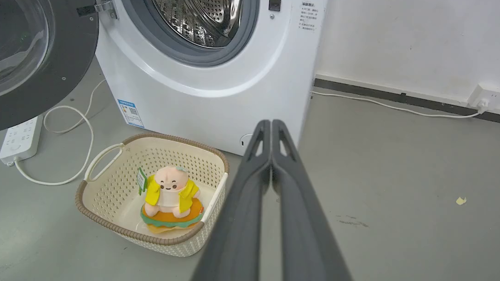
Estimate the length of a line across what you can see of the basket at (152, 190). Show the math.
Actual size: about 25.7 cm
Edge pixels: (132, 242), (174, 136)
Size in the image = sqrt((174 - 132)^2 + (242 - 136)^2) = 114 px
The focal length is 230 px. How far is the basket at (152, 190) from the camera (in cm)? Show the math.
Distance from the camera = focal length * actual size / size in the image = 230 * 25.7 / 114 = 51.9 cm
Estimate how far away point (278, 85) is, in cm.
50.2
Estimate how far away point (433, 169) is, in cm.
73.1
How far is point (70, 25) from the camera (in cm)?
47.4
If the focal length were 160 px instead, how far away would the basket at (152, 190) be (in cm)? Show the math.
Distance from the camera = focal length * actual size / size in the image = 160 * 25.7 / 114 = 36.1 cm
